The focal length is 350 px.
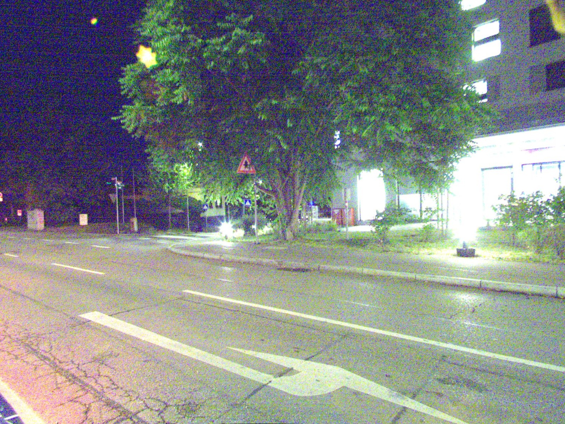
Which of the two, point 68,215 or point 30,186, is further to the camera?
point 68,215

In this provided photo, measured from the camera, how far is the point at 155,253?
12271 mm

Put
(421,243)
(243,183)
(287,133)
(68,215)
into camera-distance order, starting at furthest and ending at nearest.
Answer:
1. (68,215)
2. (243,183)
3. (421,243)
4. (287,133)

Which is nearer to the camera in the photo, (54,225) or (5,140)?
(54,225)

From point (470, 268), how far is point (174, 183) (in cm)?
2792

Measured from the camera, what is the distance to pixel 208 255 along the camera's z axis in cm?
1065

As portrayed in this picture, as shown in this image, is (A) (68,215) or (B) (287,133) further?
(A) (68,215)

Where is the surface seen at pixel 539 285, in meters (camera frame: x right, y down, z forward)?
(4.18, 1.17, 6.02)

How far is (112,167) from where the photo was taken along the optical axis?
31.5 m

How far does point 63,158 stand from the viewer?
33.5m

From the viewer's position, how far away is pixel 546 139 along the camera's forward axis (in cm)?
1744

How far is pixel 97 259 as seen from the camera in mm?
11038

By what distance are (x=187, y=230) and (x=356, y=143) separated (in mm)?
29254

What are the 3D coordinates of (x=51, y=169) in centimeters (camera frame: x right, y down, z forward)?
(-1858, -329, 2729)

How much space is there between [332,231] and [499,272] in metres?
12.4

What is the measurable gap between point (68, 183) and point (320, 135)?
25210 millimetres

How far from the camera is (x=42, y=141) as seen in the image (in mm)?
30425

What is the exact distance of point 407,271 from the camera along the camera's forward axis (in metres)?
7.47

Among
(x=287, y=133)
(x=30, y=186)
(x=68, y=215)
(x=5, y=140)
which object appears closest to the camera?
(x=287, y=133)

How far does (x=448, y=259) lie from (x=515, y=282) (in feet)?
7.36

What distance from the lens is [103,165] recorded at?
3032cm

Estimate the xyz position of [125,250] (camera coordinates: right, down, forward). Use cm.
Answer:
(-624, 149, 1363)

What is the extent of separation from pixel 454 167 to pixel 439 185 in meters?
2.03
